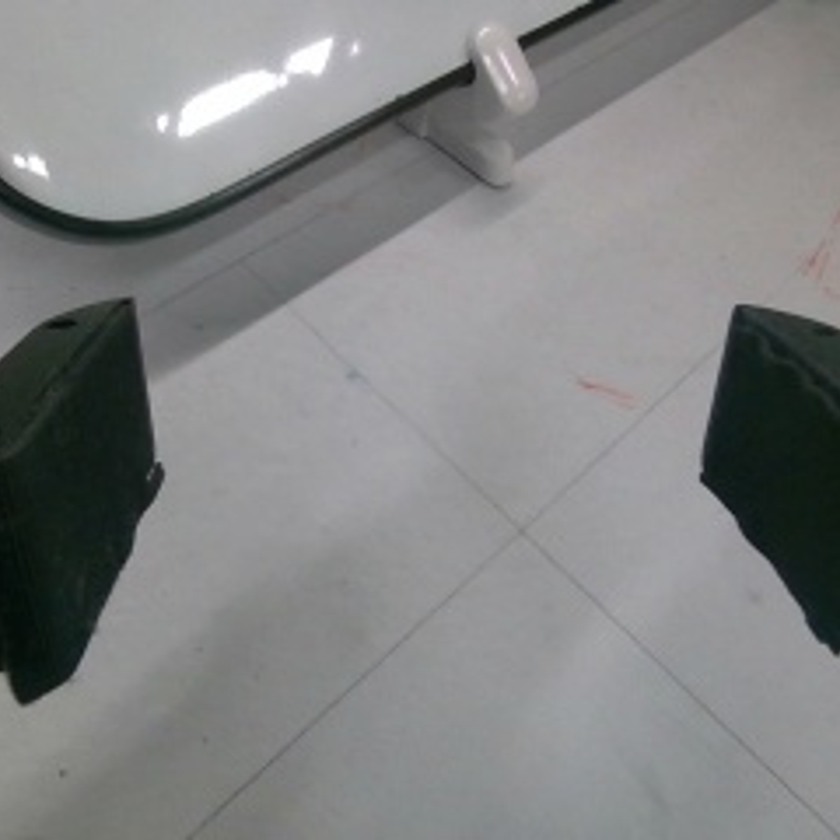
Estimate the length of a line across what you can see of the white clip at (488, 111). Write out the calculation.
Real size ≈ 3.2 cm
Endpoints: (452, 156), (528, 64)
Apparent size = sqrt((528 - 452)^2 + (156 - 64)^2) = 119 px
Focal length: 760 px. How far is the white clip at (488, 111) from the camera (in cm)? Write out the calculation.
Distance from the camera = focal length * real size / apparent size = 760 * 3.2 / 119 = 20.4 cm
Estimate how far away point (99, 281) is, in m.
0.176
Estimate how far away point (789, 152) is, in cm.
22.8
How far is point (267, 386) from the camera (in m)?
0.165
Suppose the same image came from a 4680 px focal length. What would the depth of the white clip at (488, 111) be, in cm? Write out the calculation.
Distance from the camera = focal length * real size / apparent size = 4680 * 3.2 / 119 = 125.8 cm
